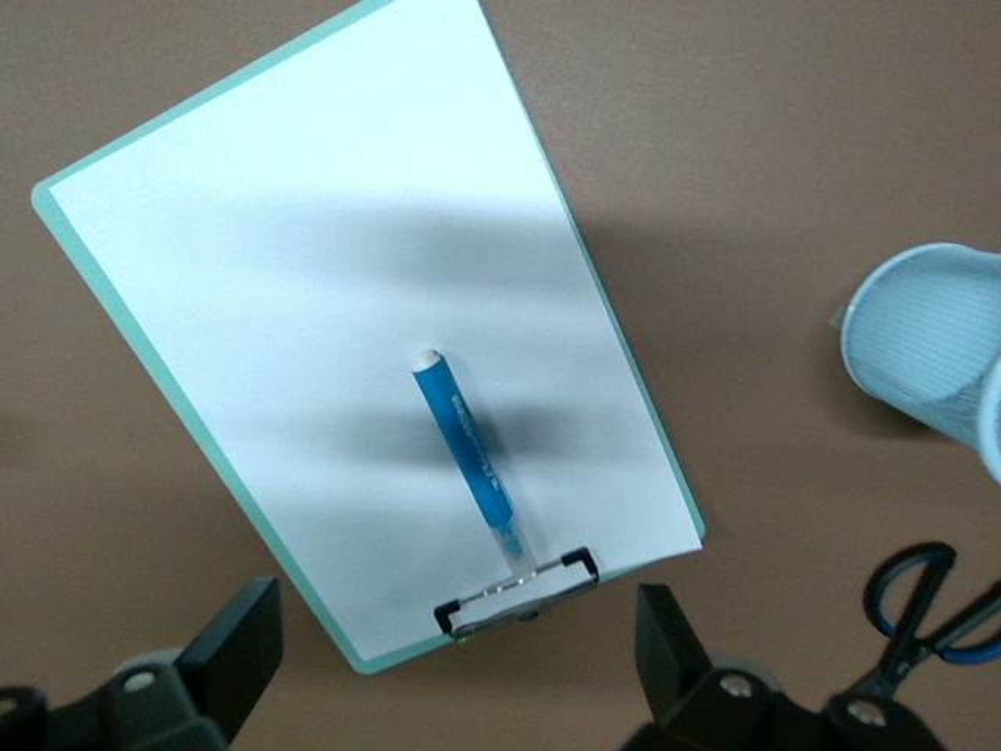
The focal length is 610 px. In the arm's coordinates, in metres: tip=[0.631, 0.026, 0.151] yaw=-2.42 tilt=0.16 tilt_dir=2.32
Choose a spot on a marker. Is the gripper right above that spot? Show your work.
Marker: at (465, 456)
Where the gripper would land: (478, 412)
Error right in the picture ≈ -0.007 m
Error up in the picture ≈ -0.019 m
Picture right, in the arm's axes = (cos(yaw), sin(yaw)) = (cos(-2.42), sin(-2.42)) = (-0.751, -0.661)
Picture up, in the arm's axes = (-sin(yaw), cos(yaw)) = (0.661, -0.751)
Move = error right · picture right + error up · picture up = -0.007 · (-0.751, -0.661) + (-0.019) · (0.661, -0.751) = (-0.007, 0.019) m
New position = tip + move = (0.631, 0.026) + (-0.007, 0.019) = (0.624, 0.045) m
Distance to move = √((-0.007)² + 0.019²) = 0.02025 m
Lined up (within 0.02 m)? 0.02025 ≥ 0.02, so no
